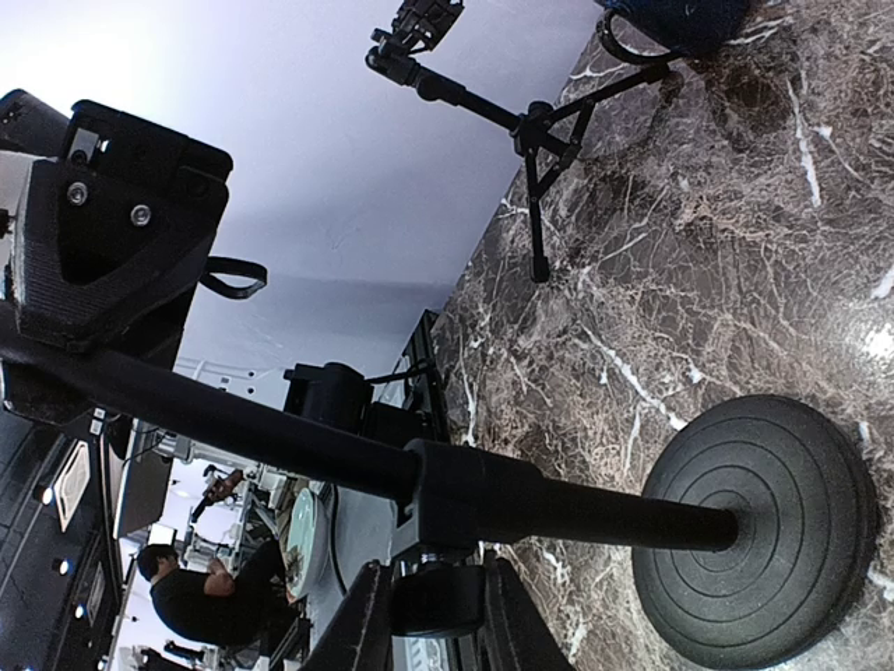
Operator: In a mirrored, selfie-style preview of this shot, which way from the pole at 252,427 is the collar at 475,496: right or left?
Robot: Left
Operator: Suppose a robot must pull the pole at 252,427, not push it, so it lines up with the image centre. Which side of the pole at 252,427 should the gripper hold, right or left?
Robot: Right
